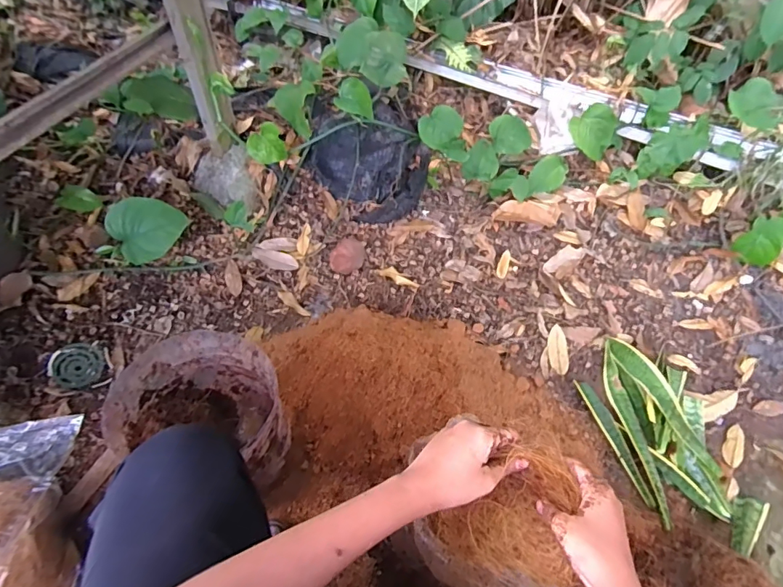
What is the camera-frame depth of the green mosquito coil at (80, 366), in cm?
92.9
